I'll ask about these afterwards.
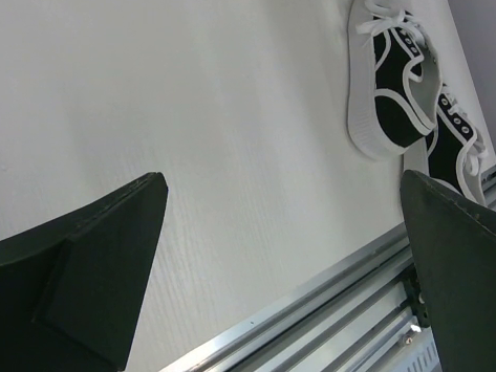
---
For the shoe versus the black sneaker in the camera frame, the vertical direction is up.
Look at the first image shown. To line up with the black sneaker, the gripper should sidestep right.
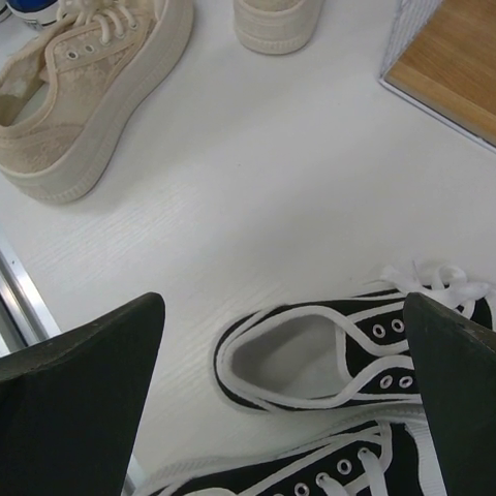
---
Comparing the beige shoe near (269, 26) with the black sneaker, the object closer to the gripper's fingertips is the black sneaker.
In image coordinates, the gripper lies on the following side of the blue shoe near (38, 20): right.
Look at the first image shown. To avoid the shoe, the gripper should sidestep left.
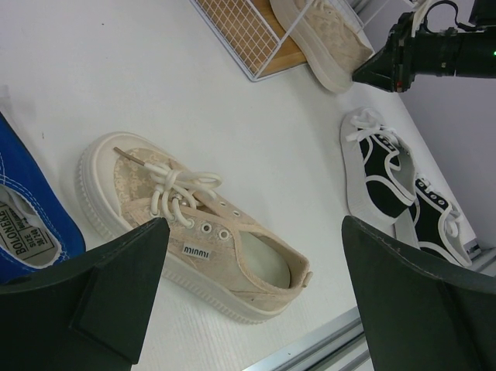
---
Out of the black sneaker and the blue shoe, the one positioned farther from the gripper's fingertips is the black sneaker.
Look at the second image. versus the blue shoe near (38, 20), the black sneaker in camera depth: closer
